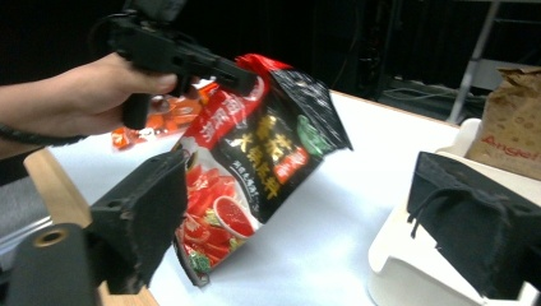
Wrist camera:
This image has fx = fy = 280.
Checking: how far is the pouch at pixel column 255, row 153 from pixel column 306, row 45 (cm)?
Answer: 145.2 cm
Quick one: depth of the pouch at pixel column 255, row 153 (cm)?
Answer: 25.7 cm
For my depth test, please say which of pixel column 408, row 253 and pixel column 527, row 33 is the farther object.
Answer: Pixel column 527, row 33
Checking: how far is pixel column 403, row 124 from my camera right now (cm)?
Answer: 49.6 cm
